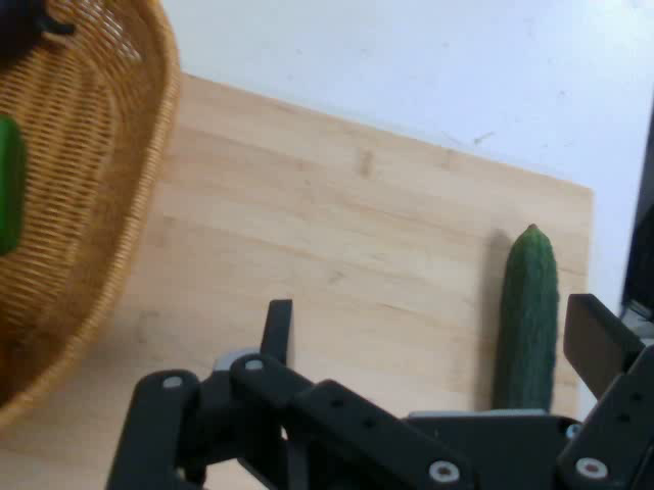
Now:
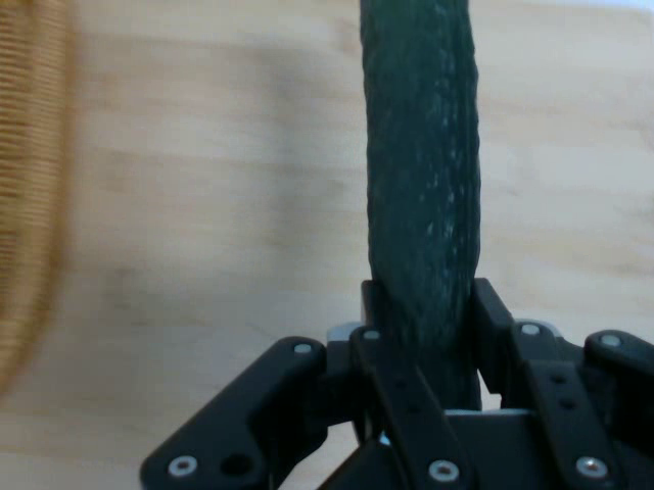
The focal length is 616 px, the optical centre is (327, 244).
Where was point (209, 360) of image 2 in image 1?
hidden
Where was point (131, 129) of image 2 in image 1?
[185, 200]
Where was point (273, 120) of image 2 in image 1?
[298, 216]
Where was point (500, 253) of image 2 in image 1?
[456, 353]
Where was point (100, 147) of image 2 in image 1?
[158, 210]
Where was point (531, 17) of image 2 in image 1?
[503, 179]
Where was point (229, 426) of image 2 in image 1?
on the gripper
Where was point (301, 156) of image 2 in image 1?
[316, 248]
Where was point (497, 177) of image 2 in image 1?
[461, 294]
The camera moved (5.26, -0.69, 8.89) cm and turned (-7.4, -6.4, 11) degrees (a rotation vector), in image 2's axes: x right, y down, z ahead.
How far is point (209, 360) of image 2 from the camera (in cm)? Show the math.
Same point in image 1: hidden, so can't triangulate
Depth by eye ≈ 33.1 cm
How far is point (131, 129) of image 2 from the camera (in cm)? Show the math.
Same point in image 1: (185, 200)
Lens distortion: small
Corrected for the turn = (185, 200) rotated by (7.4, 6.4, -11) degrees = (241, 142)
Disparity in x = 241 - 131 = 110 px
Pixels from centre = 241 - 327 = -86 px
Depth = (focal length × move right - pixels from centre × move ahead) / disparity = (616 × 5.26 - (-86) × 8.89) / 110 = (3240.16 - (-764.54)) / 110 = 4004.7 / 110 = 36.4 cm
